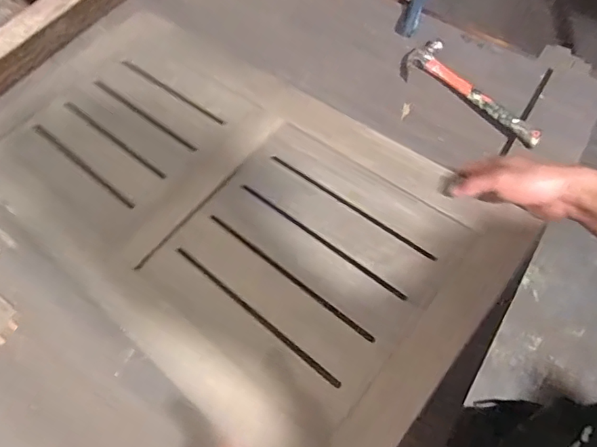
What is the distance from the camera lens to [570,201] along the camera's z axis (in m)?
0.504

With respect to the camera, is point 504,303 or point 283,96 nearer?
point 504,303

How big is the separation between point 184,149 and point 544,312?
1.193 meters

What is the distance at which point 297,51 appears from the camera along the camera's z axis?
0.829 meters

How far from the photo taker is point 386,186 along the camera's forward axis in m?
0.618

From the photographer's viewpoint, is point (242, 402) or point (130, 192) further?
point (130, 192)

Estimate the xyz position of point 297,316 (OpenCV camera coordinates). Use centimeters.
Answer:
(-0.1, 10.1, 56.1)

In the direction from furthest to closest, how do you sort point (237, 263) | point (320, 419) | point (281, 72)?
point (281, 72) > point (237, 263) > point (320, 419)

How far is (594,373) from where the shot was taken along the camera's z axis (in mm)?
1399

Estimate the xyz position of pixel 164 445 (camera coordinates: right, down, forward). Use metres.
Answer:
(-0.157, 0.257, 0.602)

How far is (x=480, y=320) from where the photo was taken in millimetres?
537

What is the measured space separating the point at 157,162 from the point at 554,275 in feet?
4.399

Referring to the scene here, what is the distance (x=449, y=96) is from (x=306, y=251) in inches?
16.37

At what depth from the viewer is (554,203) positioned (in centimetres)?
51.6

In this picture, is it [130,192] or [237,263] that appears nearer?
[237,263]

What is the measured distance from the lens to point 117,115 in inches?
29.73

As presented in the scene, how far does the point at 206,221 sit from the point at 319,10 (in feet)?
1.627

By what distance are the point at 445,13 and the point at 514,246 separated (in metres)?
2.005

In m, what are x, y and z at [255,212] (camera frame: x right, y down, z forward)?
(-0.056, -0.017, 0.637)

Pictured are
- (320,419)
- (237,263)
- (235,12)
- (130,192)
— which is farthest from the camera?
(235,12)

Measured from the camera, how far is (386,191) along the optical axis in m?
0.615

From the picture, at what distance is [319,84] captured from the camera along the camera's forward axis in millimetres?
812

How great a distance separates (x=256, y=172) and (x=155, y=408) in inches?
12.53
